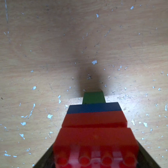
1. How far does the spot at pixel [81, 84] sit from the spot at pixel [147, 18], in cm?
Approximately 12.4 cm.
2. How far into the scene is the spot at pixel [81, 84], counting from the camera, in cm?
The depth is 16.2 cm.
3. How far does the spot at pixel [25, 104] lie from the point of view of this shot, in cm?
Roughly 17.9 cm from the viewpoint.
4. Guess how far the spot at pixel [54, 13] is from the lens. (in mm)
137 mm.
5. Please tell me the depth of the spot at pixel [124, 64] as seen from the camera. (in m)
The spot at pixel [124, 64] sits about 0.150 m away.
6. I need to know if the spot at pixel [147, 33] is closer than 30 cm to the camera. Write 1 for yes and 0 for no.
1
